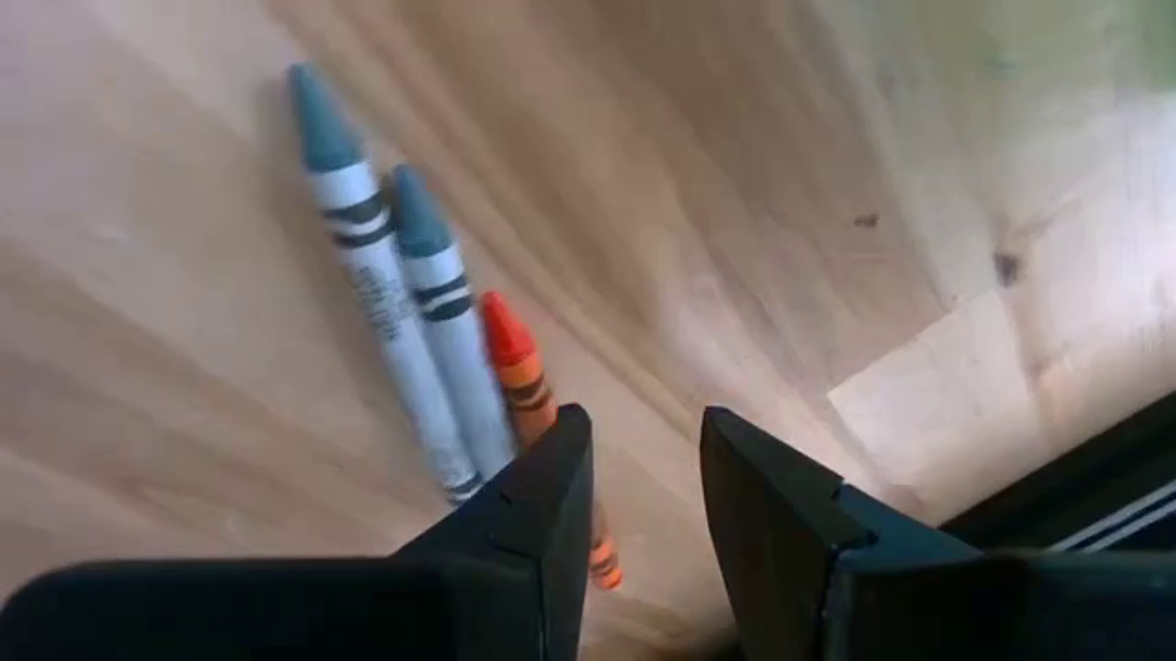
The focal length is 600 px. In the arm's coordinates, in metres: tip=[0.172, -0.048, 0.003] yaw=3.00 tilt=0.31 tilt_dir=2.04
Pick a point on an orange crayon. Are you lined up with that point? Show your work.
Orange crayon: at (517, 358)
Spot straight below the gripper: (635, 374)
Gap right in the picture ≈ -0.023 m
Gap up in the picture ≈ 0.013 m
Picture right, in the arm's axes = (cos(yaw), sin(yaw)) = (cos(3.00), sin(3.00)) = (-0.990, 0.141)
Picture up, in the arm's axes = (-sin(yaw), cos(yaw)) = (-0.141, -0.990)
Move = gap right · picture right + gap up · picture up = -0.023 · (-0.990, 0.141) + 0.013 · (-0.141, -0.990) = (0.021, -0.016) m
Target = tip + move = (0.172, -0.048) + (0.021, -0.016) = (0.193, -0.064) m
Length of the move = √(0.021² + (-0.016)²) = 0.026 m
Lined up (within 0.02 m)? 0.026 ≥ 0.02, so no
